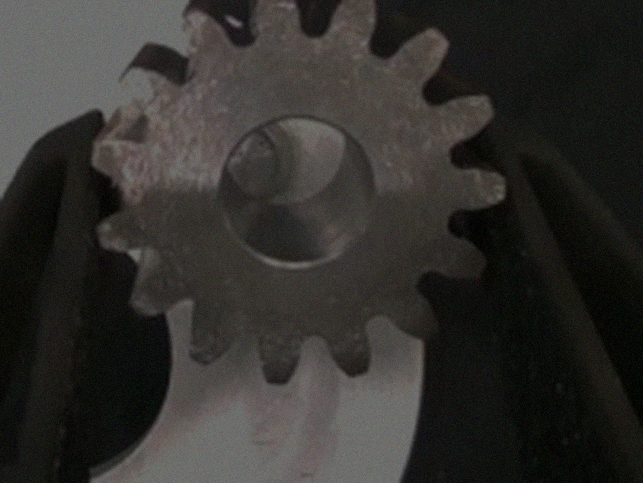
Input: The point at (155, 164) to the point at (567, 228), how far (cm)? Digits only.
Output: 4.0
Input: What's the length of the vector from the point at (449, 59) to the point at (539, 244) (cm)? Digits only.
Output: 9.0
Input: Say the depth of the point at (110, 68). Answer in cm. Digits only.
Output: 16.9
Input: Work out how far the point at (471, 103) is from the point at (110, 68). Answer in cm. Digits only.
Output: 8.3
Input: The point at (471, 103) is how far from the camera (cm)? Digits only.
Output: 10.4
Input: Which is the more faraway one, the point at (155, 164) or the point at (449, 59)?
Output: point at (449, 59)
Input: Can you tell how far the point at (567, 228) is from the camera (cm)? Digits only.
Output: 10.2
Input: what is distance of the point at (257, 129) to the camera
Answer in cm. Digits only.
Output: 10.2
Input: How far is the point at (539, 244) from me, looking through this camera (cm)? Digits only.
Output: 9.8
